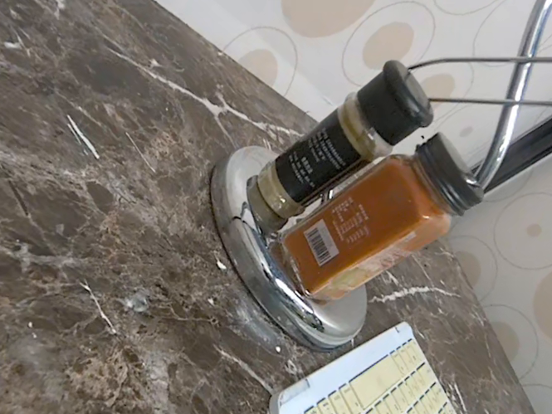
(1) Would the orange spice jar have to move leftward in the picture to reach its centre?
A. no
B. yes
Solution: B. yes
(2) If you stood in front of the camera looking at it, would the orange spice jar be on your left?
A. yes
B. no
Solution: A. yes
